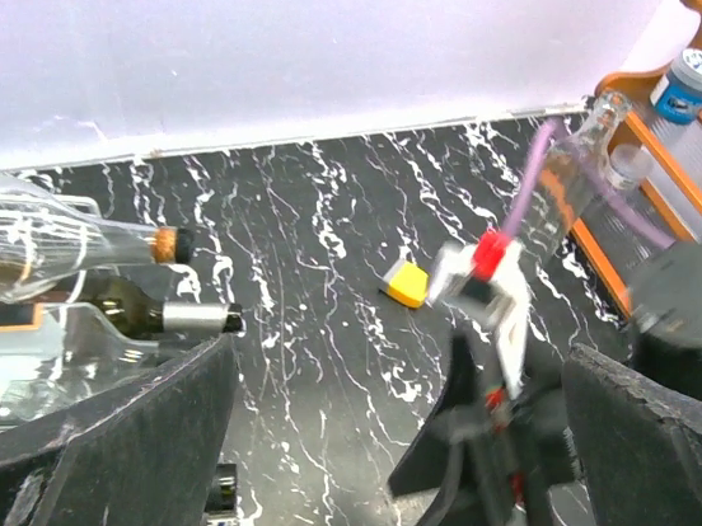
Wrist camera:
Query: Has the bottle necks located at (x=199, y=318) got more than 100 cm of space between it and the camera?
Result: No
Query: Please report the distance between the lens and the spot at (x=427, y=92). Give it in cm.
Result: 81.5 cm
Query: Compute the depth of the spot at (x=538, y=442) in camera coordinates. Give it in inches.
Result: 10.0 in
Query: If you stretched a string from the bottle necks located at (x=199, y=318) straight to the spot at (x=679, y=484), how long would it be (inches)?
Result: 18.6 in
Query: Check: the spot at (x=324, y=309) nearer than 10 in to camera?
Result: No
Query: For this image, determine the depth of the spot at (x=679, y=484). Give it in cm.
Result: 8.0 cm
